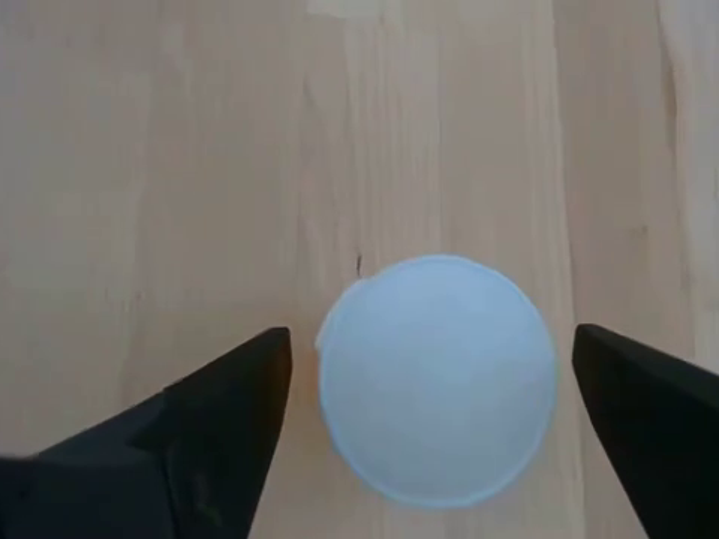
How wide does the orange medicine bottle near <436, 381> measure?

4.3 centimeters

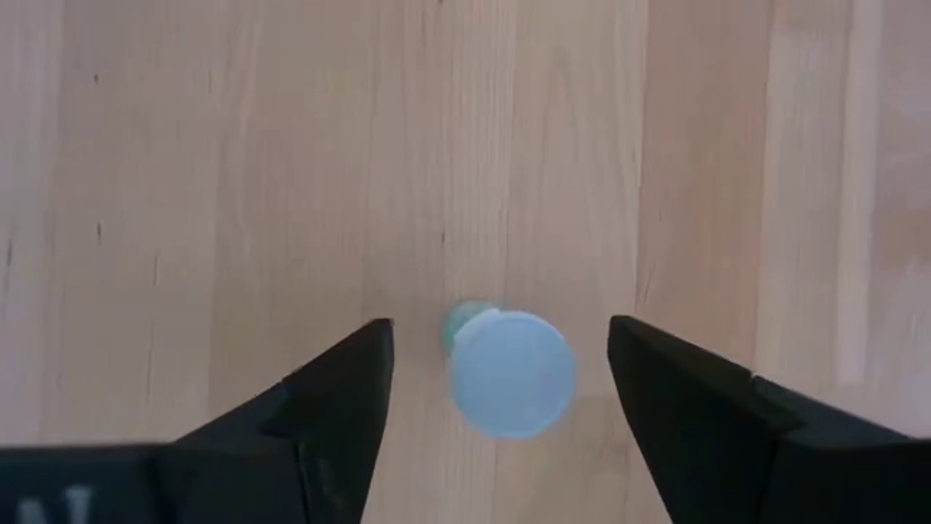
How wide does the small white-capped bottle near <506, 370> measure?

2.6 centimeters

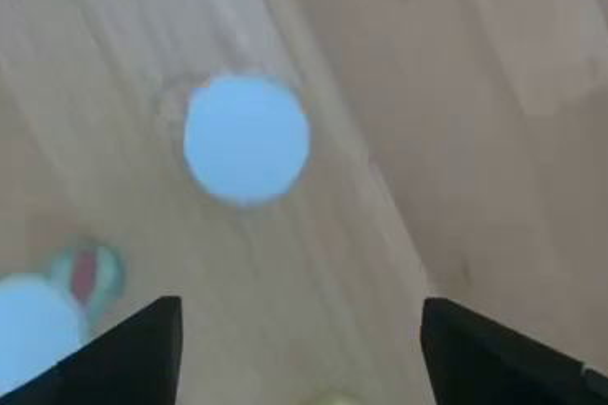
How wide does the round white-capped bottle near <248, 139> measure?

2.5 centimeters

